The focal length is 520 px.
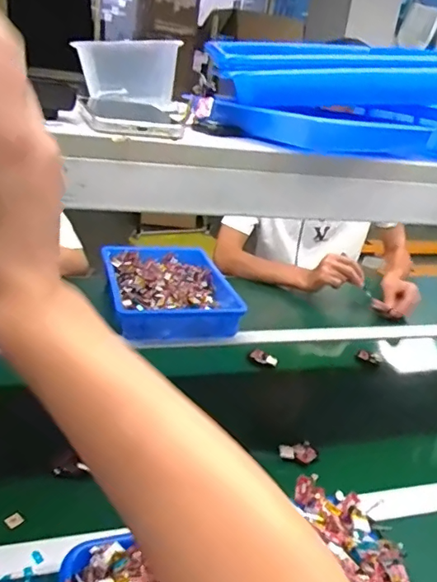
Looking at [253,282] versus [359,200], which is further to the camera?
[253,282]

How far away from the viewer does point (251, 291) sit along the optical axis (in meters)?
1.283

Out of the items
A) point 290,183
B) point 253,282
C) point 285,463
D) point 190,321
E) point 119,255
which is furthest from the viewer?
point 253,282

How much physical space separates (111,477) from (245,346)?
0.753m

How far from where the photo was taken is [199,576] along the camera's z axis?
0.216m

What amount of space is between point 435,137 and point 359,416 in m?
0.573

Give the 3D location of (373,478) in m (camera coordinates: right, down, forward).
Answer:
(0.235, 0.286, 0.772)

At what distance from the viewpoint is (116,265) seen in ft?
3.734

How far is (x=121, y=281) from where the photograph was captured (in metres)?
1.109

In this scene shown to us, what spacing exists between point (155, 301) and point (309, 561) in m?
0.863

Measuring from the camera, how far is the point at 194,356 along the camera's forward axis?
3.105 feet

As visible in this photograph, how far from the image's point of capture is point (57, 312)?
253 millimetres

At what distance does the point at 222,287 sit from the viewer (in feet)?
3.648

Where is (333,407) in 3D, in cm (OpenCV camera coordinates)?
(21.3, 21.5, 94.5)

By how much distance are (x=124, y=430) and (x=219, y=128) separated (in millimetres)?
330

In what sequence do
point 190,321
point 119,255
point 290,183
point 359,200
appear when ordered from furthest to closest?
point 119,255
point 190,321
point 359,200
point 290,183

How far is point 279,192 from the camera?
0.444 meters

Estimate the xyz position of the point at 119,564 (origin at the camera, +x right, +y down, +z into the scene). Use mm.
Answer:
(-92, 252, 464)

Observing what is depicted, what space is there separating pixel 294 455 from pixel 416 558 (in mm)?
188

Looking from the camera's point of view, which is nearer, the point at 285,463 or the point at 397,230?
the point at 285,463

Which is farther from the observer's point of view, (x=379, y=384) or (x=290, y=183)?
(x=379, y=384)

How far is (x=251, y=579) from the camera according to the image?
21.3cm

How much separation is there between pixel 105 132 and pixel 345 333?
746 millimetres
